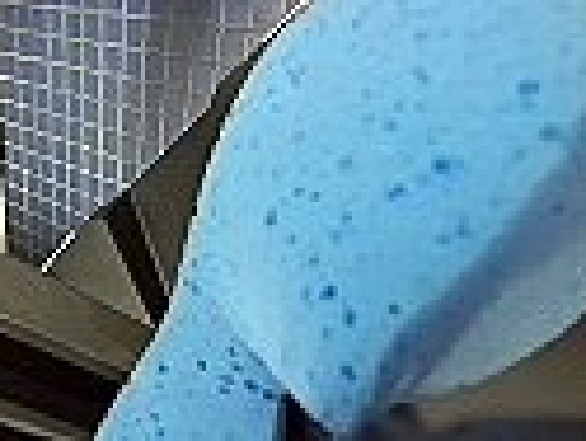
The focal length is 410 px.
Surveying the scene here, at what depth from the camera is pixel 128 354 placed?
0.243 meters

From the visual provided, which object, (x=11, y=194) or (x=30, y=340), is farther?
(x=11, y=194)

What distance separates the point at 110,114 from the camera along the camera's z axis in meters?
0.761

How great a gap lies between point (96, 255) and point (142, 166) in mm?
331

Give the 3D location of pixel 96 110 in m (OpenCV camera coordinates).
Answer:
(-0.389, -0.219, 0.772)

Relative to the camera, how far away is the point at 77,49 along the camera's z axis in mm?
754

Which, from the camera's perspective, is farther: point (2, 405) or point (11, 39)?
point (11, 39)

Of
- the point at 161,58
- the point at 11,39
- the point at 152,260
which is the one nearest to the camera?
the point at 152,260

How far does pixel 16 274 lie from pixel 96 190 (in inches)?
26.99

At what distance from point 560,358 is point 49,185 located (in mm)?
981

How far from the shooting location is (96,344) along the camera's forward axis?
23.1 centimetres

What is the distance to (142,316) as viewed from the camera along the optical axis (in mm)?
450

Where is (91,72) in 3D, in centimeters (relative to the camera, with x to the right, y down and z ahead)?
(-38.9, -28.6, 75.3)

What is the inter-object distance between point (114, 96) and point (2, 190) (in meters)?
0.515

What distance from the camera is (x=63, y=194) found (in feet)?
2.901

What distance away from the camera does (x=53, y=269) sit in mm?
514

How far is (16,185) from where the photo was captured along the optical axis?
959 millimetres
